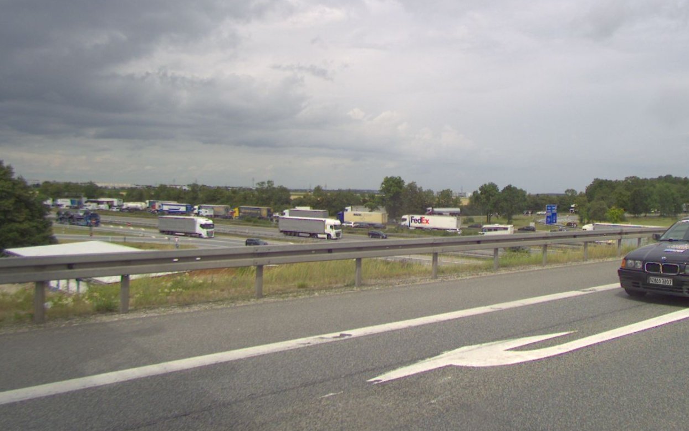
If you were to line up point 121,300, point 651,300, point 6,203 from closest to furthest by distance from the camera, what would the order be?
point 651,300, point 121,300, point 6,203

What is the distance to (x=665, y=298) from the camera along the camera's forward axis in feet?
27.2

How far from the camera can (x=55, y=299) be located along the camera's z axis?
9.78 m

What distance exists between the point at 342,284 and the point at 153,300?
324 centimetres

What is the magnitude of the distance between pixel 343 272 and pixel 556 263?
5347mm

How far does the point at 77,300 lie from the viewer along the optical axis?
32.5 feet

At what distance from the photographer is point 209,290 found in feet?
32.5

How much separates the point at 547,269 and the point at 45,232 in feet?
282

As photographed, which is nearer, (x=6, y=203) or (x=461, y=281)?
(x=461, y=281)

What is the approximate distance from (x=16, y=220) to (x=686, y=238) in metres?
90.1

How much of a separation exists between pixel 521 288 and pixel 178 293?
604cm

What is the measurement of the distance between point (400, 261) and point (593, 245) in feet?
22.2

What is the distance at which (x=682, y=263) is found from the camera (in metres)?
7.94

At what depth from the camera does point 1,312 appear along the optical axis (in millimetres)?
8644

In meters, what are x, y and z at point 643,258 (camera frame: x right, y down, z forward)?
(4.80, 0.66, 8.46)

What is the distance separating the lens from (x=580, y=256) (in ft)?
50.7

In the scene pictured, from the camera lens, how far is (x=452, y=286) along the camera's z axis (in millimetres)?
9558

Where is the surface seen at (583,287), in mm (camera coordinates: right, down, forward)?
(4201, 1220, 9361)

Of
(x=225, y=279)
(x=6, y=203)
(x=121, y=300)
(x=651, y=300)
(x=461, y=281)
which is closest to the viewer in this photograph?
(x=651, y=300)

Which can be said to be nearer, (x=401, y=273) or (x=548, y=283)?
(x=548, y=283)

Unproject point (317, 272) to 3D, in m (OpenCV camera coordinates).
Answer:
(-0.59, 1.25, 12.83)

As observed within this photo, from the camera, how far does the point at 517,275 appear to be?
10.9 metres

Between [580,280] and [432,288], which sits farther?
[580,280]
